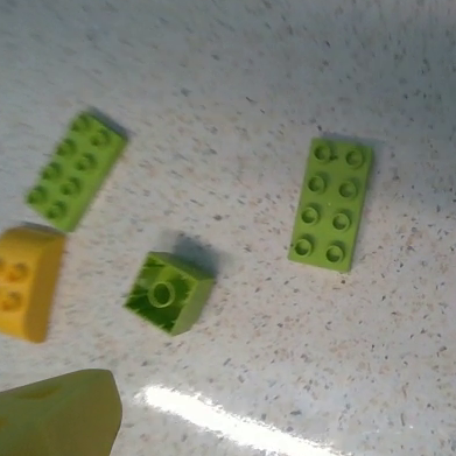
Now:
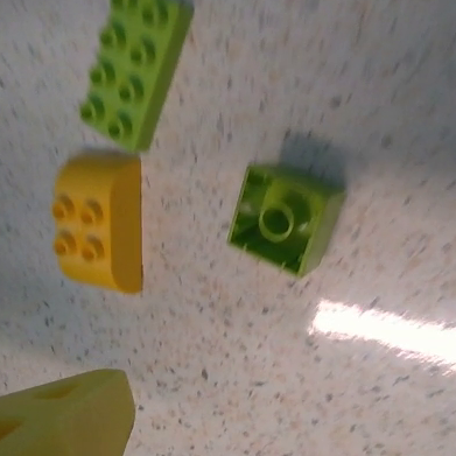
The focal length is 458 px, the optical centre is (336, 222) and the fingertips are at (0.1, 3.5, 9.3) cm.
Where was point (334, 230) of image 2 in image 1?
[205, 305]
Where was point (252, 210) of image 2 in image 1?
[146, 284]
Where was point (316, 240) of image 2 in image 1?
[188, 310]
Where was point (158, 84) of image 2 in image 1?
[92, 186]
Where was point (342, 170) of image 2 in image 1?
[216, 264]
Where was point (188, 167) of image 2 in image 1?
[104, 248]
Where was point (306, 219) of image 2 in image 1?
[182, 294]
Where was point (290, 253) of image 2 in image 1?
[168, 318]
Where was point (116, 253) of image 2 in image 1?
[30, 308]
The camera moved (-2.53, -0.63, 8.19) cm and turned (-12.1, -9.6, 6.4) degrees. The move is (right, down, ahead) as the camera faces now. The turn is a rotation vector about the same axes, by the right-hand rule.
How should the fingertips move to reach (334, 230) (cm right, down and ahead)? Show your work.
Same point in image 1: (205, 305)
Lens distortion: small
With the camera's turn undone = (205, 305) rotated by (12.1, 9.6, -6.4) degrees = (291, 215)
Shift in x = 291 - 334 = -43 px
Pixels from centre = 291 - 336 = -45 px
Depth = (focal length × move right - pixels from centre × move ahead) / shift = (458 × (-2.53) - (-45) × 8.19) / (-43) = (-1158.74 - (-368.55)) / (-43) = -790.19 / (-43) = 18.4 cm
Right of the camera = (x - centre x) × depth / focal length = (334 - 336) × 18.4 / 458 = -0.1 cm
Down from the camera = (y - centre y) × depth / focal length = (230 - 222) × 18.4 / 458 = 0.3 cm
Offset = (right, down, depth) - fingertips = (-0.1, 0.3, 18.4) - (0.1, 3.5, 9.3) = (-0.2, -3.2, 9.1) cm
Between the fingers? no
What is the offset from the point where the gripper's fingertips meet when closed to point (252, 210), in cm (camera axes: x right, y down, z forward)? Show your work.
Same point in image 1: (146, 284)
Lens distortion: small, but the shift is too small to rely on once the turn is undone
Depth ≈ 16.8 cm
Right of the camera = (x - centre x) × depth / focal length = (252 - 336) × 16.8 / 458 = -3.1 cm
Down from the camera = (y - centre y) × depth / focal length = (210 - 222) × 16.8 / 458 = -0.4 cm
Offset = (right, down, depth) - fingertips = (-3.1, -0.4, 16.8) - (0.1, 3.5, 9.3) = (-3.2, -3.9, 7.5) cm
Between the fingers? no
